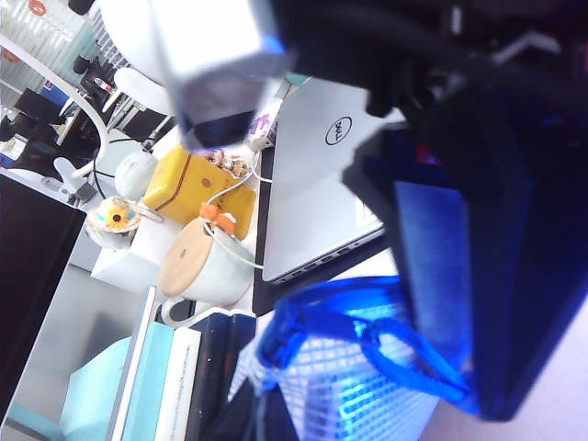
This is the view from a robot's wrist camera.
(1) Of the point at column 119, row 381 and the point at column 69, row 51, which sits deeper in the scene? Return JSON.
Solution: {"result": "point at column 69, row 51"}
(2) Which of the point at column 295, row 242 or the point at column 526, row 107 is the shorter distance from the camera? Return JSON.
Solution: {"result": "point at column 526, row 107"}
(3) What depth does the camera see the point at column 257, row 211 at (mm)? Roughly is fine. Return JSON.
Solution: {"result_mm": 589}
(4) How far back from the lens is the point at column 144, row 87 (mm)? Roughly is fine. Return JSON.
Solution: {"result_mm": 627}
(5) Range to the point at column 282, row 227 (mm)? Roughly is fine. Return JSON.
Solution: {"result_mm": 473}
(6) Report the point-to-point distance between the point at column 282, row 227 and the point at column 257, row 211. [mm] Roughly is fine. Return JSON.
Solution: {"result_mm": 125}
(7) Please estimate how far the point at column 69, row 51 lies from the point at column 144, row 87. [mm] Roughly is fine. Return JSON.
Solution: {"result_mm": 4398}
(8) If you stretched a string from the point at column 526, row 107 straight to the point at column 295, row 242, how long would it be (mm)? Roughly is fine. Return JSON.
Solution: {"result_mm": 358}
